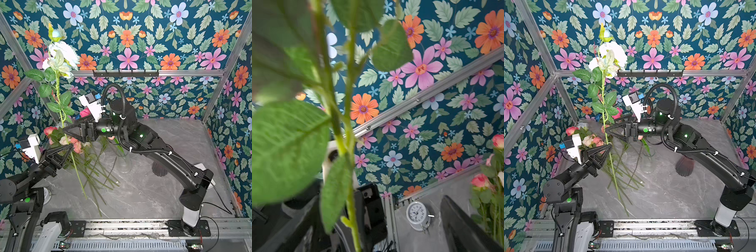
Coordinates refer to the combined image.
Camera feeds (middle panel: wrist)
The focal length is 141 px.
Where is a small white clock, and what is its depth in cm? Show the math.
Pixel: (417, 214)
Endpoints: (409, 222), (427, 210)
Apparent size = sqrt((427 - 409)**2 + (222 - 210)**2) = 22 px
True size ~ 8.1 cm
Depth = focal length * true size / apparent size = 141 * 8.1 / 22 = 51.9 cm
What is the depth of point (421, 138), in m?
0.605
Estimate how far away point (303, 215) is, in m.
0.083
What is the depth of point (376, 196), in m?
0.219
